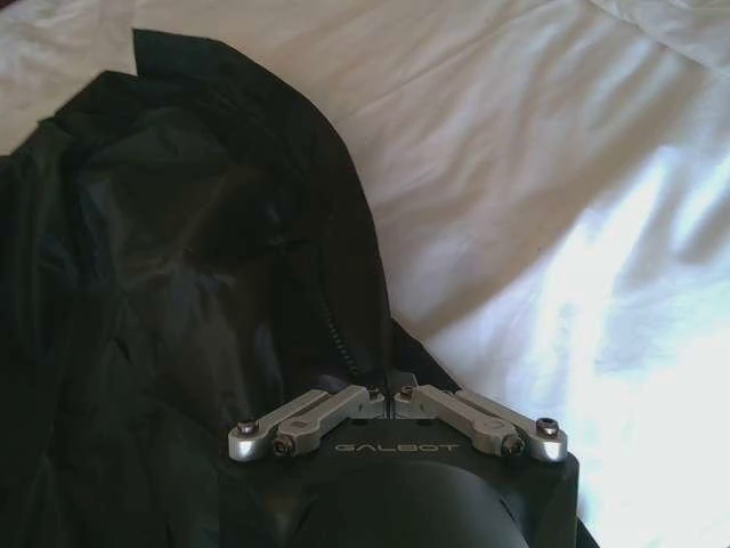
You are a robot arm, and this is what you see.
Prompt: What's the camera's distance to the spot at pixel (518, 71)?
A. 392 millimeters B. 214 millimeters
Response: A.

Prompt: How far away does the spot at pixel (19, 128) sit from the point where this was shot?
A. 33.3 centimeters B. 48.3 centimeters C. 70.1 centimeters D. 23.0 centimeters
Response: C.

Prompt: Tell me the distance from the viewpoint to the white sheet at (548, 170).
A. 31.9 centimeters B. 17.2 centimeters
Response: A.

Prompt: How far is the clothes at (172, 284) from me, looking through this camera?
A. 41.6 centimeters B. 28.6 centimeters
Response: B.

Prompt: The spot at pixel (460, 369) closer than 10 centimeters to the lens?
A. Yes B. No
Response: B.

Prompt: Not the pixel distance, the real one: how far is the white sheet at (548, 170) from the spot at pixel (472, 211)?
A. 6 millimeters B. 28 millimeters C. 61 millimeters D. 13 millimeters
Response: C.

